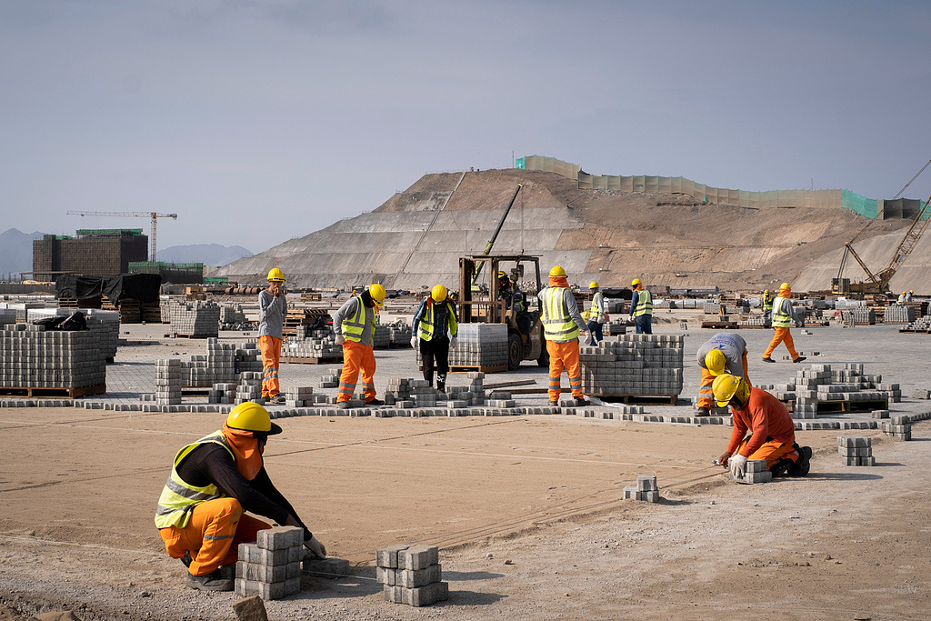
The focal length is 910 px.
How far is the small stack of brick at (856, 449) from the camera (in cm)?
878.1
